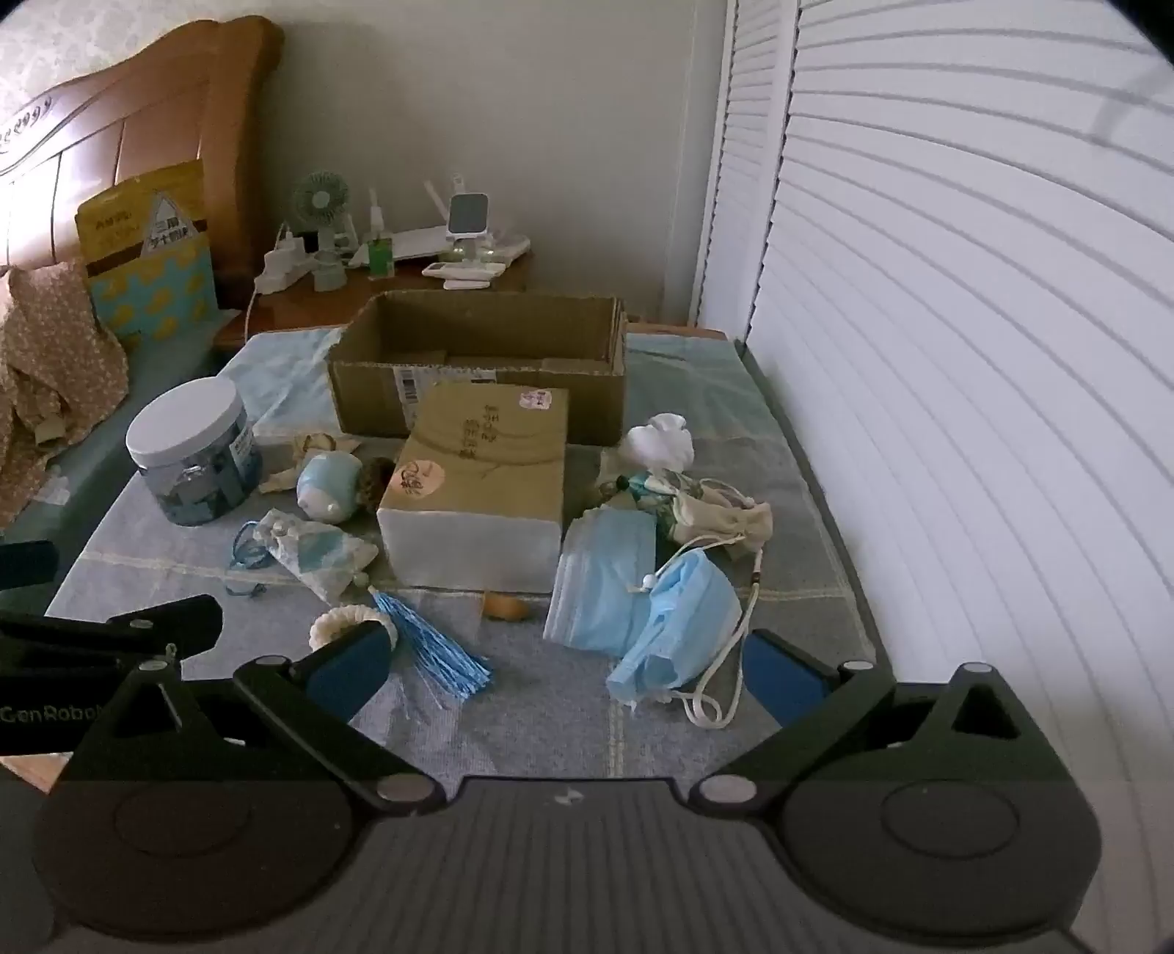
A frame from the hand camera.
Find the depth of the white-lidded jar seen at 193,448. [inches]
11.8
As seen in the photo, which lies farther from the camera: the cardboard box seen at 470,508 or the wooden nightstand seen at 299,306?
wooden nightstand
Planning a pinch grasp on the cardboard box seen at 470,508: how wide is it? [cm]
9.2
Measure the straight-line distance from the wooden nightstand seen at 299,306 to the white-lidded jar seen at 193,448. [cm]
57.4
